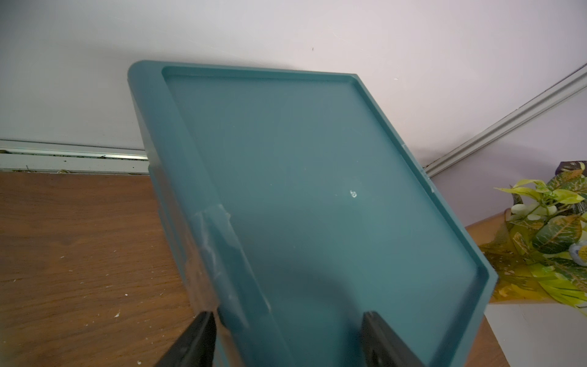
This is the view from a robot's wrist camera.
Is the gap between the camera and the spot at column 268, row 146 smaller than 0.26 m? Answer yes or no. Yes
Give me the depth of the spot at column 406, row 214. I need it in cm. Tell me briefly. In camera coordinates, the spot at column 406, row 214 has a depth of 15.4 cm.
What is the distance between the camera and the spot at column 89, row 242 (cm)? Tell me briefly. Measured from the camera, the spot at column 89, row 242 is 23.7 cm away.
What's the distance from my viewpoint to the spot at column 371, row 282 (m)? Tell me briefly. The camera is separated from the spot at column 371, row 282 by 0.113 m.
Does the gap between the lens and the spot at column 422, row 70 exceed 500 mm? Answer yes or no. No
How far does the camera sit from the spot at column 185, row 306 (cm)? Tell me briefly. The spot at column 185, row 306 lies at roughly 24.8 cm from the camera.
